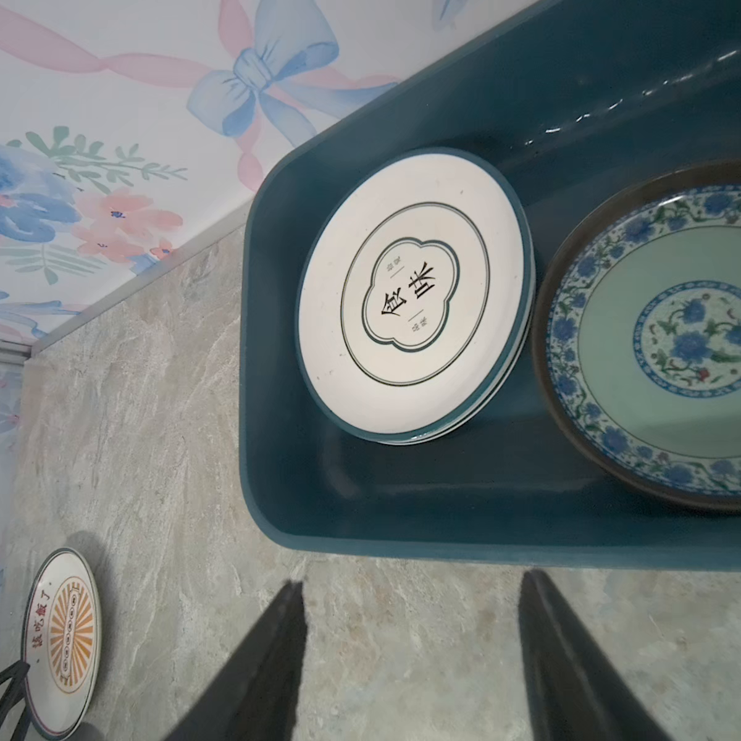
1. Need the left-right offset of the blue-green patterned plate at pixel (740, 333) wrt the fingertips. In inches, please.
6.0 inches to the right.
2. How much does the wrist need to advance for the fingertips to be even with the emblem plate at pixel (412, 296) (inches)?
About 8.1 inches.
3. By how much should the gripper move forward to bring its tips level with the blue-green patterned plate at pixel (740, 333) (inches)?
About 4.7 inches.
4. Find how much the blue-green patterned plate at pixel (740, 333) is above or below the end effector axis, per the wrist camera. In inches, please.
0.6 inches up.
